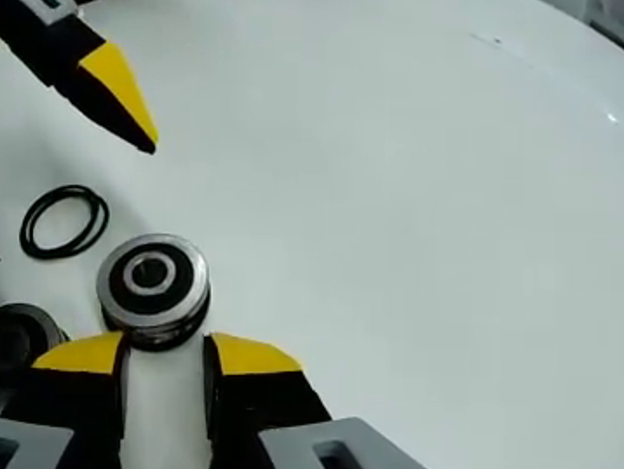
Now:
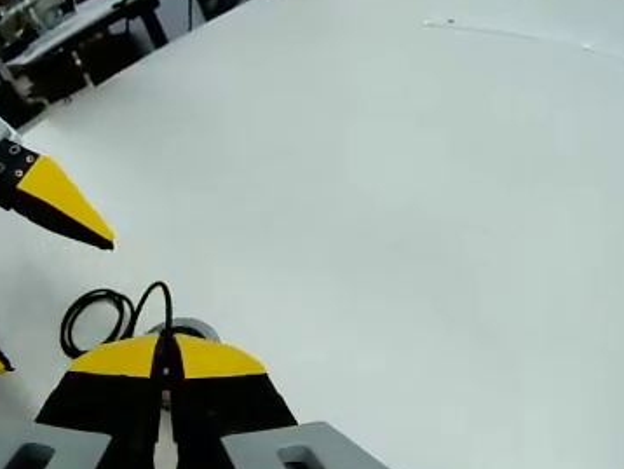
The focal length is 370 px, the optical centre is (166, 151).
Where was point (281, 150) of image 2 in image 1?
[304, 98]
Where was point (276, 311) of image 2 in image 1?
[265, 259]
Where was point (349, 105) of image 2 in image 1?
[383, 78]
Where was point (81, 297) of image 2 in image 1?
[55, 189]
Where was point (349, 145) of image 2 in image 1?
[375, 115]
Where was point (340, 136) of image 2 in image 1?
[368, 104]
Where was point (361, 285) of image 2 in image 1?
[361, 258]
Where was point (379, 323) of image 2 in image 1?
[371, 305]
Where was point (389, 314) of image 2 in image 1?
[383, 299]
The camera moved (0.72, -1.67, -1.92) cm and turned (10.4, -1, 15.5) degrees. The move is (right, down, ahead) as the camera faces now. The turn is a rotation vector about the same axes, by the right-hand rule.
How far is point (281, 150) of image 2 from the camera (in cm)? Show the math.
In image 1: (304, 98)
Lens distortion: too large to triangulate
Depth by eye ≈ 25.6 cm
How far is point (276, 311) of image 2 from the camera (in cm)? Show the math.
In image 1: (265, 259)
Lens distortion: too large to triangulate
Depth by eye ≈ 15.6 cm
